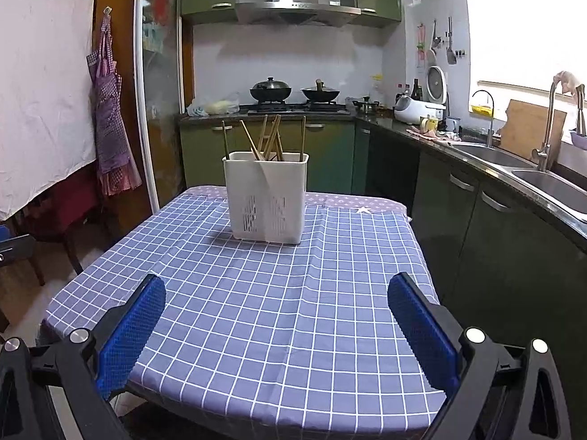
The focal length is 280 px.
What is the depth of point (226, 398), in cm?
22.9
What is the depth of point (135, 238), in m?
0.53
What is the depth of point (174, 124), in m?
1.82
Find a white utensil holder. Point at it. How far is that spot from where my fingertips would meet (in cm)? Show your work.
Where the fingertips would meet: pixel (275, 278), depth: about 12.9 cm
White utensil holder: pixel (266, 193), depth: about 47.3 cm
Forward = object depth - fingertip depth = 47.3 - 12.9 = 34.4 cm
Right of the fingertips: about -1.2 cm
Down from the fingertips: about -5.3 cm
Straight-line distance = sqrt(forward^2 + right^2 + down^2) = sqrt(34.4^2 + (-1.2)^2 + (-5.3)^2) = 34.8 cm
